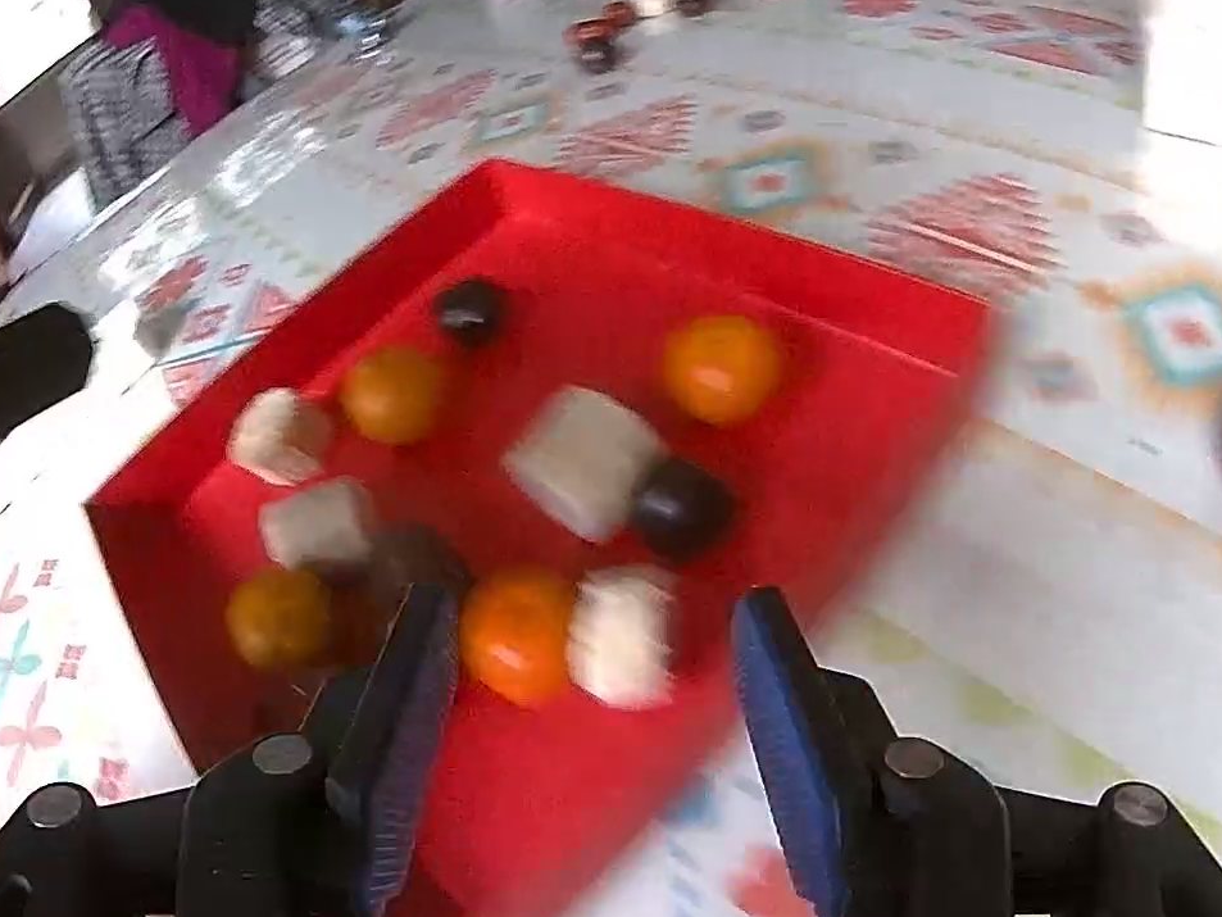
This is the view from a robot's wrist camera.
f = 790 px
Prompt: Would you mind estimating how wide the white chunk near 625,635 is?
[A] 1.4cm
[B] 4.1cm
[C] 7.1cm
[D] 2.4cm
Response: [D] 2.4cm

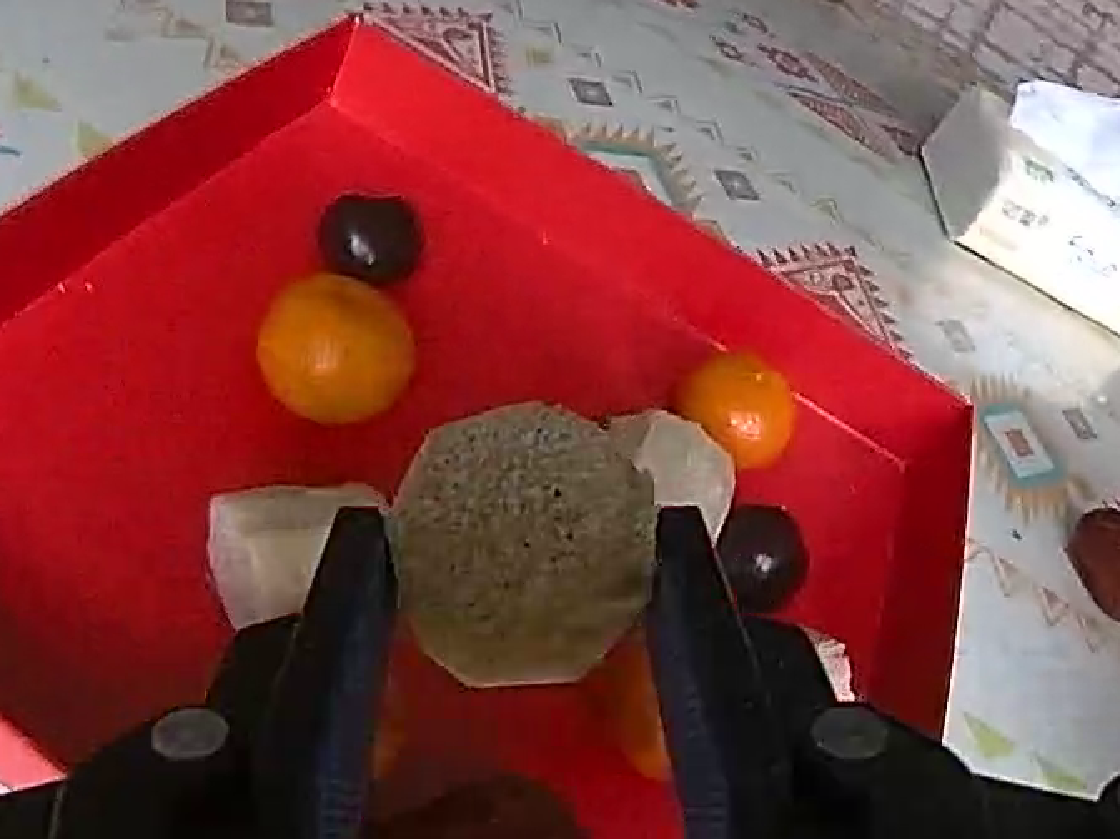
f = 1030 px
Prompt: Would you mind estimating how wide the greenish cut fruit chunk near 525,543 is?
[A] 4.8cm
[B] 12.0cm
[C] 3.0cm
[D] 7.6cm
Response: [C] 3.0cm

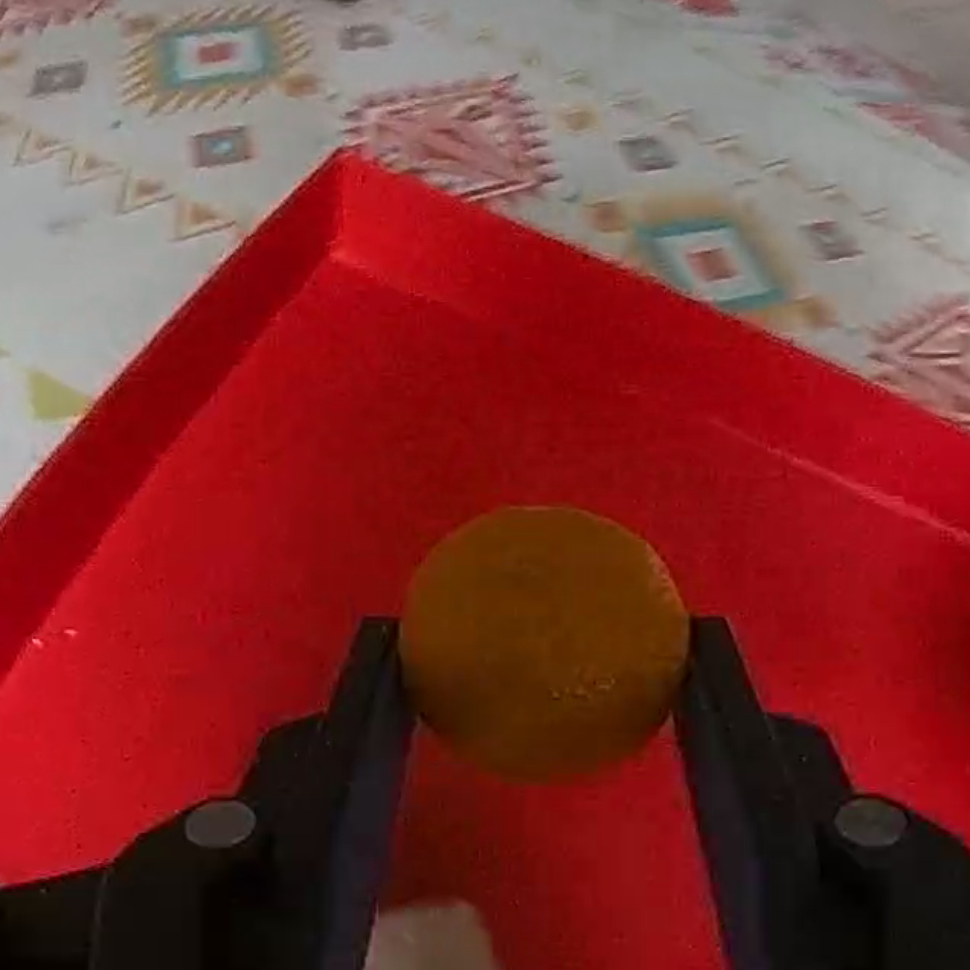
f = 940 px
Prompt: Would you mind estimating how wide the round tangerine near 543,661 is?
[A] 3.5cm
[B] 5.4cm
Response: [A] 3.5cm

